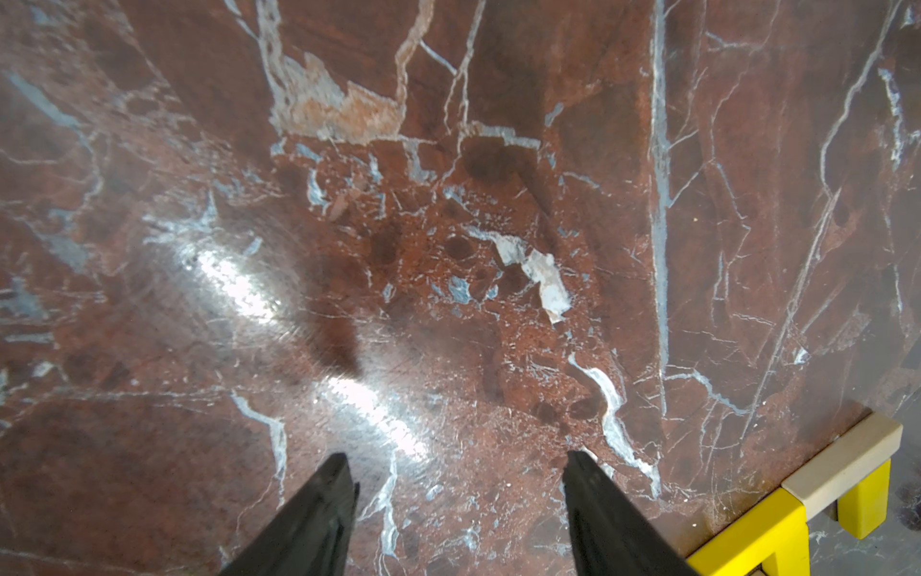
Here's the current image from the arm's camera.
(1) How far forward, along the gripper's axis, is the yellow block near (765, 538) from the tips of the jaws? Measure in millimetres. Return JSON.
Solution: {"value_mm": 61}
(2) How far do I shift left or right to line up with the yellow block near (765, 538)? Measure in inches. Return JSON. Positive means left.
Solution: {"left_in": -8}
